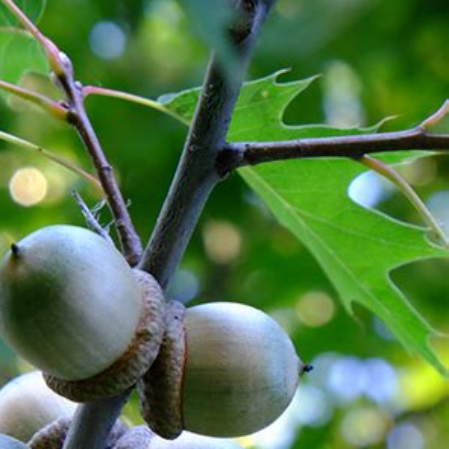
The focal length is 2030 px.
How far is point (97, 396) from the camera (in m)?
0.270
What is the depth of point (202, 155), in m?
0.269
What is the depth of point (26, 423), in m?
0.293
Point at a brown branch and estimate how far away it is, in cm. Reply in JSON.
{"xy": [99, 163], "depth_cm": 27.9}
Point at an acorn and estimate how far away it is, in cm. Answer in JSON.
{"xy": [78, 311], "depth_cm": 26.3}
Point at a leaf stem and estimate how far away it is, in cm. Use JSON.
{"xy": [12, 90], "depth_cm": 29.5}
